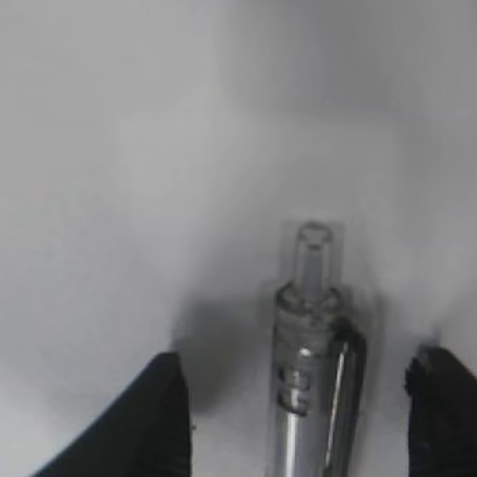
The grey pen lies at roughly 4.5 inches from the camera.
